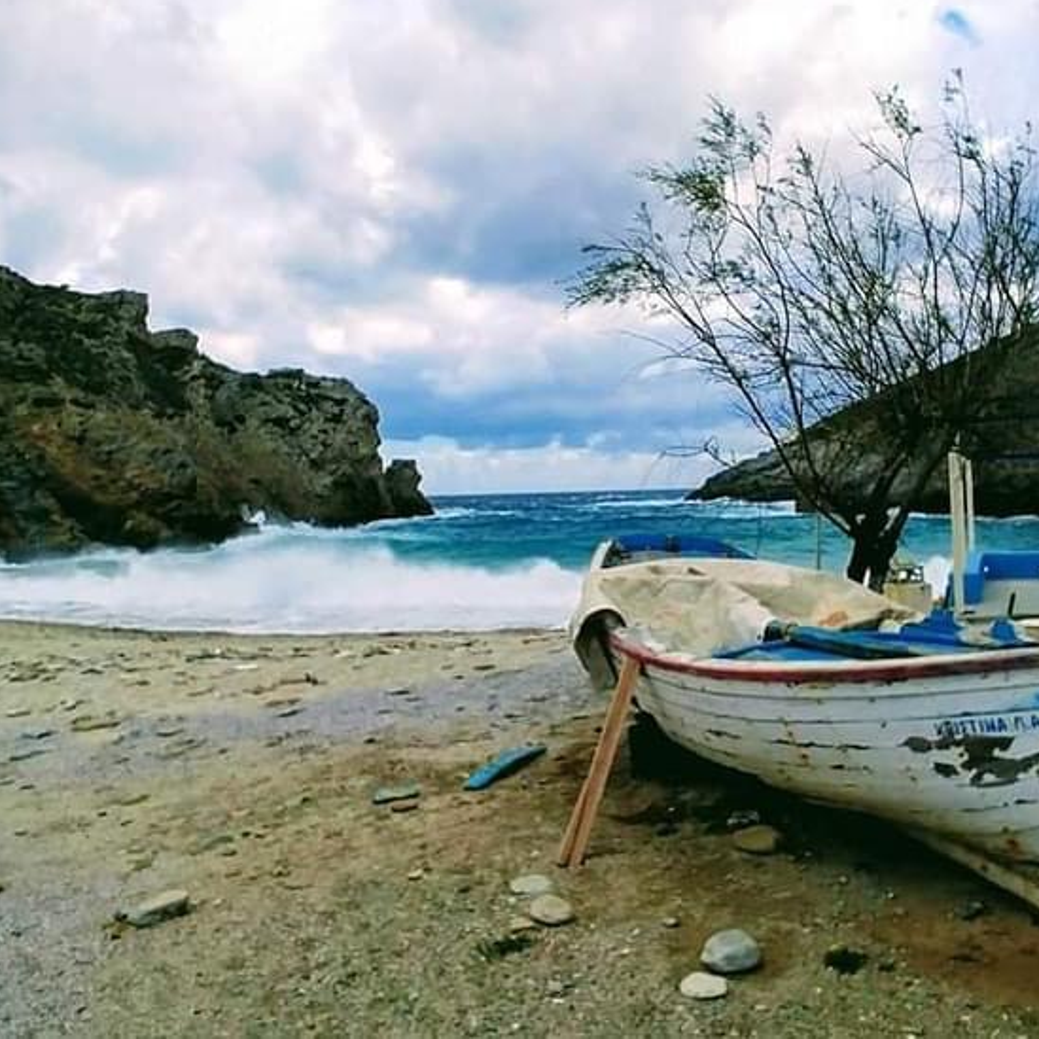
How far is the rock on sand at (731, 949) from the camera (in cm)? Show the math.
Endpoints: (699, 954), (763, 953)
Actual size: about 23.6 cm
Size in pixels = sqrt((763 - 699)^2 + (954 - 953)^2) = 64 px
Focal length: about 1090 px
Depth = focal length * actual size / size in pixels = 1090 * 23.6 / 64 = 401.9 cm
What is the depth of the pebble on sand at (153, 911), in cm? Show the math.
Endpoints: (116, 922), (191, 897)
Actual size: about 34.7 cm
Size in pixels = sqrt((191 - 116)^2 + (922 - 897)^2) = 79 px
Depth = focal length * actual size / size in pixels = 1090 * 34.7 / 79 = 478.8 cm
